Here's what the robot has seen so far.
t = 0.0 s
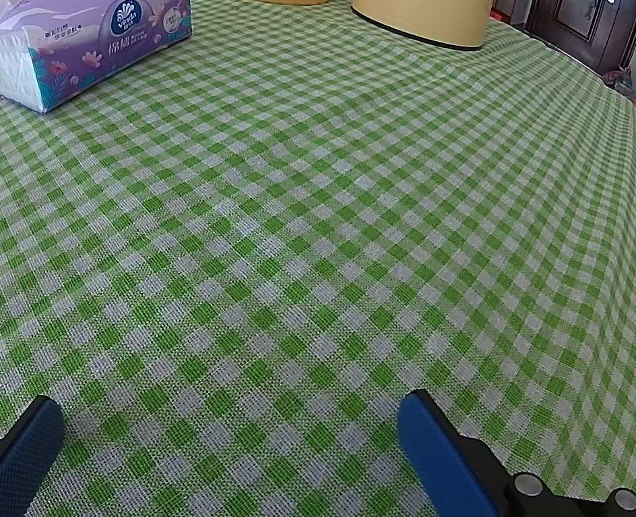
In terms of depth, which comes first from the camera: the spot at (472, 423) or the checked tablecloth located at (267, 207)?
The spot at (472, 423).

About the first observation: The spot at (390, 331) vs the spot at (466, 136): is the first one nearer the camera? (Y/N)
Y.

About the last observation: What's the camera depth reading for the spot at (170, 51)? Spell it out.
Nine inches.

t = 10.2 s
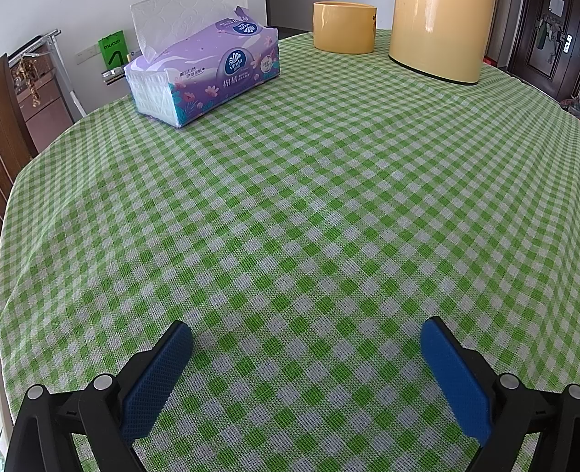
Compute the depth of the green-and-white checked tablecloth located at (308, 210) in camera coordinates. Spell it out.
Six inches.

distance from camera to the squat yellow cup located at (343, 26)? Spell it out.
Eleven inches.

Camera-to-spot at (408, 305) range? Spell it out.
Four inches.

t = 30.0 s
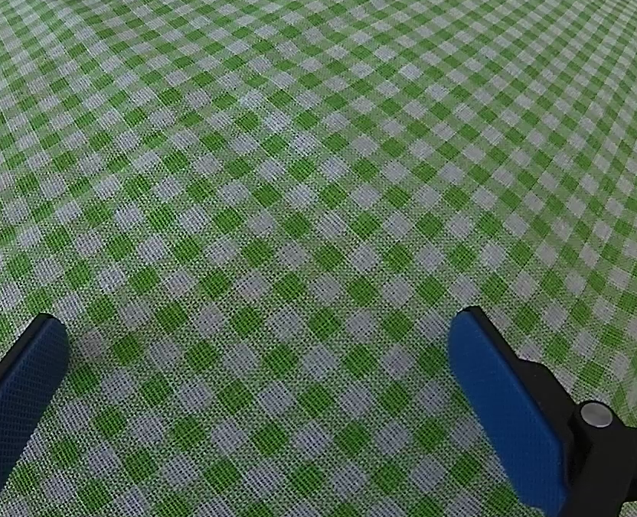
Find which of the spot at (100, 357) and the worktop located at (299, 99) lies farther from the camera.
The worktop located at (299, 99).

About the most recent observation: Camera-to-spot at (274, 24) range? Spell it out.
Seven inches.

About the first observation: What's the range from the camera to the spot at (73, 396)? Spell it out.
Four inches.

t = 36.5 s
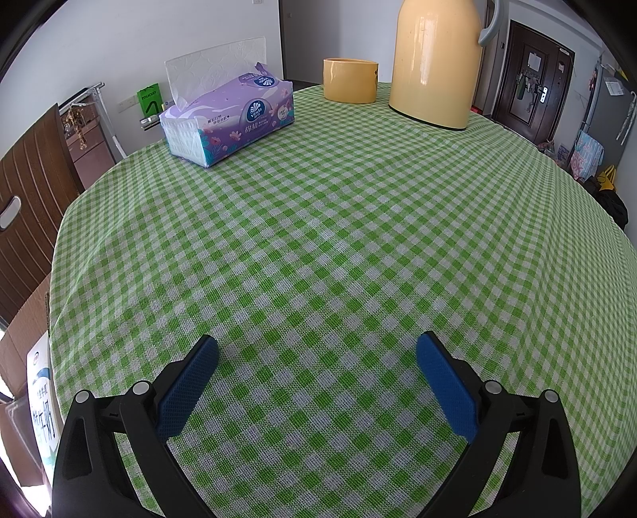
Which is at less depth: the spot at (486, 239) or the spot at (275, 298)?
The spot at (275, 298).

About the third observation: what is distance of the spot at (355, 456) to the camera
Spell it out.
Four inches.

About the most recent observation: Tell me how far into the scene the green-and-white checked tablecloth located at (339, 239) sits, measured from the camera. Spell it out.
Six inches.

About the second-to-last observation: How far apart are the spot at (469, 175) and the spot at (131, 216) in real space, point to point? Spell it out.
Four inches.

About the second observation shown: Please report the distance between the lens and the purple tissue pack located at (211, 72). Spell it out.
Eight inches.

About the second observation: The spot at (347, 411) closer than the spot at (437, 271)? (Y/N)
Y.

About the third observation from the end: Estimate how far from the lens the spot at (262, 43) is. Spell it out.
Eight inches.

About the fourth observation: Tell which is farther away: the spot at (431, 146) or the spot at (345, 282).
The spot at (431, 146).

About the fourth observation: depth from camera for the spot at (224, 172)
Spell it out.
Eight inches.

